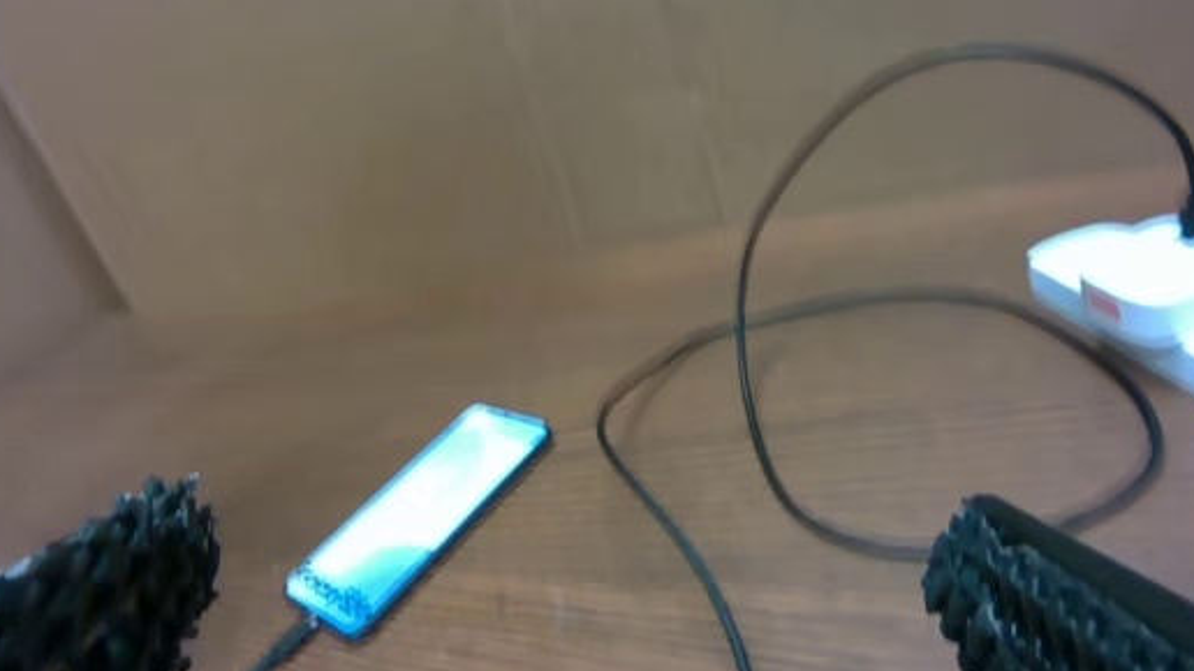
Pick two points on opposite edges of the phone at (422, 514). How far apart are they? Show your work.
Actual span ≈ 16.0 cm
Endpoints: (315, 617), (527, 414)
Span in the image = sqrt((527 - 315)^2 + (617 - 414)^2) = 294 px
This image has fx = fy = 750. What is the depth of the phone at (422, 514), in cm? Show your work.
Depth = focal length * actual span / span in the image = 750 * 16.0 / 294 = 40.8 cm
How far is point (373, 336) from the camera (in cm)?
68.4
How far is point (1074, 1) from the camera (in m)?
0.500
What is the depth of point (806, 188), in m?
0.619
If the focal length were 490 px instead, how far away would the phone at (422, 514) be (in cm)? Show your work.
Depth = focal length * actual span / span in the image = 490 * 16.0 / 294 = 26.7 cm
